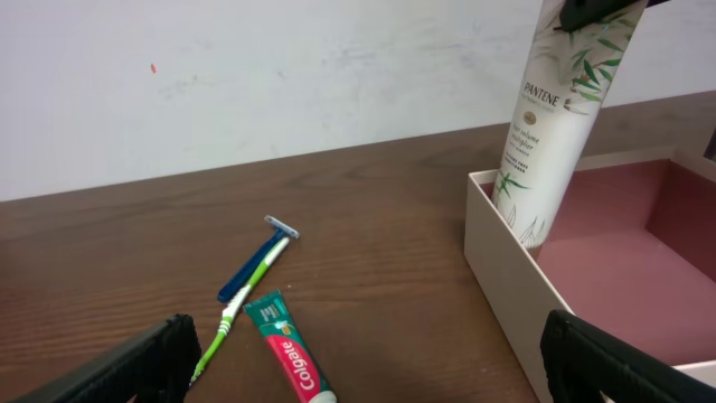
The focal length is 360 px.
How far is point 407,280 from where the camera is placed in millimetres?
345

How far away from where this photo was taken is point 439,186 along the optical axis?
0.484 m

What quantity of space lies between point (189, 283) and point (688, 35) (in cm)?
84.8

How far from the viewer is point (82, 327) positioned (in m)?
0.335

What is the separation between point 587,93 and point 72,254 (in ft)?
1.807

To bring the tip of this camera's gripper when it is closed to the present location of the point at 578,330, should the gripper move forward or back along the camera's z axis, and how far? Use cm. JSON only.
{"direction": "back", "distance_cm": 2.1}

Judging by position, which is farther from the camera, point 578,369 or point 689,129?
point 689,129

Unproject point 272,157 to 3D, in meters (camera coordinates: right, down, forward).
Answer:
(-0.150, -0.077, 0.615)

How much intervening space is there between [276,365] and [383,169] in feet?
1.082

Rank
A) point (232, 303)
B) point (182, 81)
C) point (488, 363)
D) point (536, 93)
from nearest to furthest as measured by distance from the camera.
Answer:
point (536, 93) → point (488, 363) → point (232, 303) → point (182, 81)

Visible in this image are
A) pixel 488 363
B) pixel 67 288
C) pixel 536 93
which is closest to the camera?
pixel 536 93

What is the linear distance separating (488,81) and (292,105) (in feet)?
1.062

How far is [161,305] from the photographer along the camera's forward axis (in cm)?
35.0

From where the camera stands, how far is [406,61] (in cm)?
56.3

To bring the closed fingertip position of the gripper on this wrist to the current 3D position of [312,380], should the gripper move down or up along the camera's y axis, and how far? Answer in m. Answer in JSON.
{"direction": "down", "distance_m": 0.086}

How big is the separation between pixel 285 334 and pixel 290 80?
0.399 meters

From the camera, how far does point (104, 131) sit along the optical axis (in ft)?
1.812

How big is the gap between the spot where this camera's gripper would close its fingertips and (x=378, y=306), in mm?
234

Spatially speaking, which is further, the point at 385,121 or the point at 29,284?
the point at 385,121

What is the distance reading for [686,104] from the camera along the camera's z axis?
0.629m

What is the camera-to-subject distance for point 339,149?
0.620m

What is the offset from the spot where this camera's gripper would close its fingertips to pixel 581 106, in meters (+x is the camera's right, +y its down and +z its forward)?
(0.132, -0.091, 0.119)

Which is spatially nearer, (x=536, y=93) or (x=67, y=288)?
(x=536, y=93)

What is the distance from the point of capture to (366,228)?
1.377ft

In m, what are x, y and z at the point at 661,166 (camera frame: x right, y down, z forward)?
(0.270, -0.033, 0.323)

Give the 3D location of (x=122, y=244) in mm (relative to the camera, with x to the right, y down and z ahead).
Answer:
(-295, 52, 446)

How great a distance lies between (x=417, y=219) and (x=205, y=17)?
39.7cm
